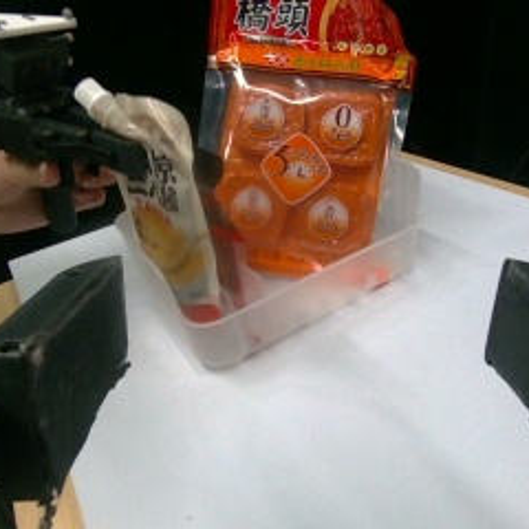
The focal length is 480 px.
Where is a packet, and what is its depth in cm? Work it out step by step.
Position in the image: (309, 71)
Opposite edges: (200, 126), (400, 145)
Span in the image = √((400 - 200)² + (145 - 126)²) = 201 px
True span ≈ 17.9 cm
Depth = focal length · true span / span in the image = 480 · 17.9 / 201 = 42.7 cm
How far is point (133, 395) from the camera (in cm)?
35.2
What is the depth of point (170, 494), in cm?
27.9
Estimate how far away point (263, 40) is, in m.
0.423
